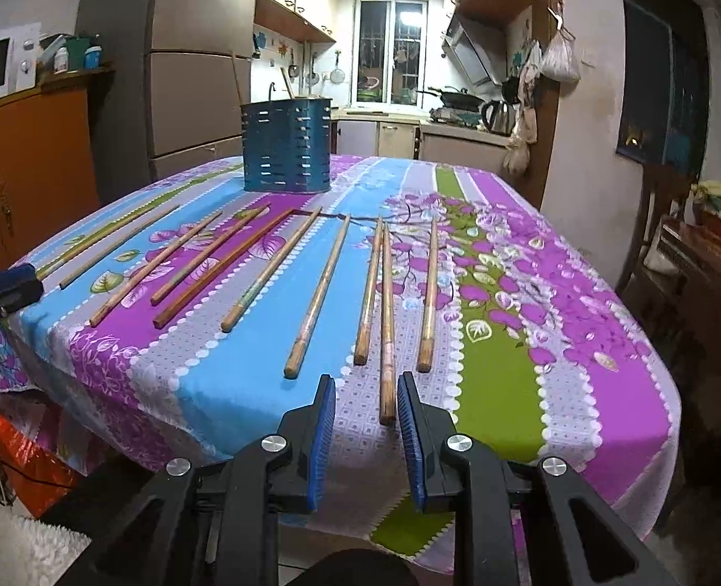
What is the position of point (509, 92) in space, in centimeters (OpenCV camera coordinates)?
(68.8, -93.6, 116.0)

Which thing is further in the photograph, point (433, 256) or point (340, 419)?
point (433, 256)

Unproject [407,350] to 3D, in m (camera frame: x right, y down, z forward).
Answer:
(0.026, 0.031, 0.173)

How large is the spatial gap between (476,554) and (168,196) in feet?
1.945

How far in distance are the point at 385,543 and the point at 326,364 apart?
0.608 ft

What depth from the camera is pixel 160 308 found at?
0.198 m

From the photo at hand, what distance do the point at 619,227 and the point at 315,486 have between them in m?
1.811

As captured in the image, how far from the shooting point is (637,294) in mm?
1237

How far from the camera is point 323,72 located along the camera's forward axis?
2866 millimetres

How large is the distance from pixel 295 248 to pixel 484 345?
18.2 cm

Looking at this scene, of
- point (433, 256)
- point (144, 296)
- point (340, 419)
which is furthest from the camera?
point (433, 256)

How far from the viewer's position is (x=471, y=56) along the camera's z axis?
182.1 cm

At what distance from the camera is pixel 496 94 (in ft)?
6.059

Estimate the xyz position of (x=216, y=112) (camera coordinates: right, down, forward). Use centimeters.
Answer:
(-53.4, -66.9, 96.3)

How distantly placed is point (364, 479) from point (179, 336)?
135 millimetres

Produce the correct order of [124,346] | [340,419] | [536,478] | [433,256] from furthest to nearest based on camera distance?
[433,256], [124,346], [340,419], [536,478]

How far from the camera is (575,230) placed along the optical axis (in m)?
1.286

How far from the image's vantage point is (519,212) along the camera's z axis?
422 millimetres

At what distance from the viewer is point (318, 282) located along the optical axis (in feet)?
0.760

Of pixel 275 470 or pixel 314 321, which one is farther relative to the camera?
pixel 314 321

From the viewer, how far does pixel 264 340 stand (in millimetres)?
176

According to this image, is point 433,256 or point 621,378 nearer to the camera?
point 621,378

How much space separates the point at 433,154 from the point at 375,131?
153.5 centimetres
